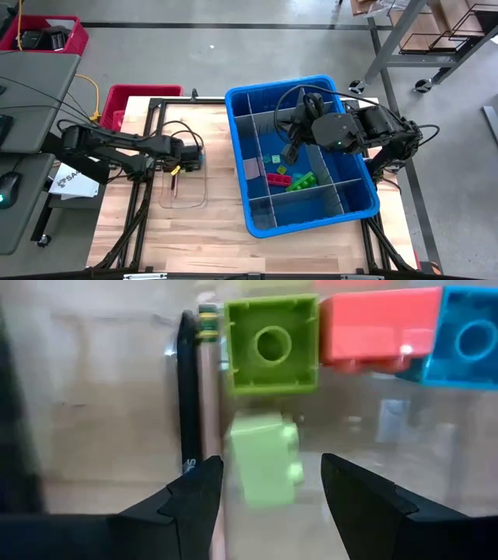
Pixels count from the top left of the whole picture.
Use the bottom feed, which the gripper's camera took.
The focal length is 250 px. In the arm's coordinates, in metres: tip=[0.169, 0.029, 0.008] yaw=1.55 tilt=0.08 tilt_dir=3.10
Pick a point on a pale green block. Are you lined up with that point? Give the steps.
Pale green block: at (265, 467)
Going straight down, the gripper lands at: (274, 465)
Gap right in the image ≈ -0.004 m
Gap up in the image ≈ 0.002 m
Image right, in the arm's axes = (cos(yaw), sin(yaw)) = (cos(1.55), sin(1.55)) = (0.021, 1.000)
Image up, in the arm's axes = (-sin(yaw), cos(yaw)) = (-1.000, 0.021)
Move = gap right · image right + gap up · image up = -0.004 · (0.021, 1.000) + 0.002 · (-1.000, 0.021) = (-0.002, -0.004) m
Goal = tip + move = (0.169, 0.029) + (-0.002, -0.004) = (0.167, 0.025) m
Distance to move = √((-0.002)² + (-0.004)²) = 0.004 m
Lined up (within 0.02 m)? 0.004 < 0.02, so yes
